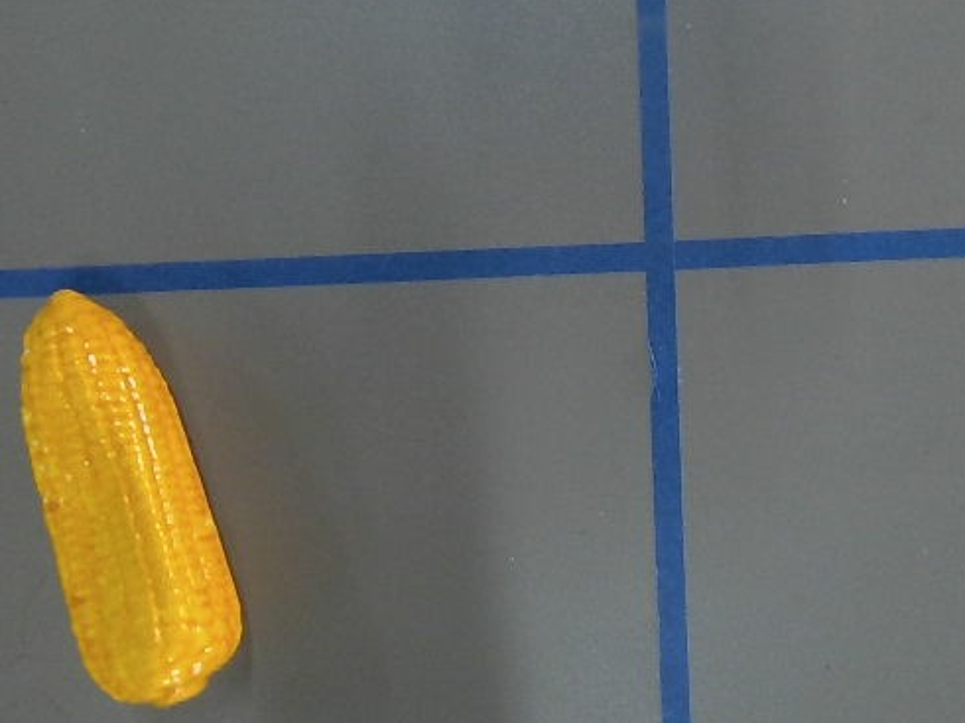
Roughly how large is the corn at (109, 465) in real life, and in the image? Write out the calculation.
True span ≈ 13.7 cm
Edges: (57, 294), (182, 700)
Span in the image = √((182 − 57)² + (700 − 294)²) = 425 px
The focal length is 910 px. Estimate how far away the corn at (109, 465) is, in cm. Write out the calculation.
Distance from the camera = focal length × true span / span in the image = 910 × 13.7 / 425 = 29.3 cm
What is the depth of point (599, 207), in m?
0.313
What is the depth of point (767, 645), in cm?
32.0
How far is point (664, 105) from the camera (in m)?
0.311
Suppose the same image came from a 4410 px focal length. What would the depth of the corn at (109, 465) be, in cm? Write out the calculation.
Distance from the camera = focal length × true span / span in the image = 4410 × 13.7 / 425 = 142.2 cm
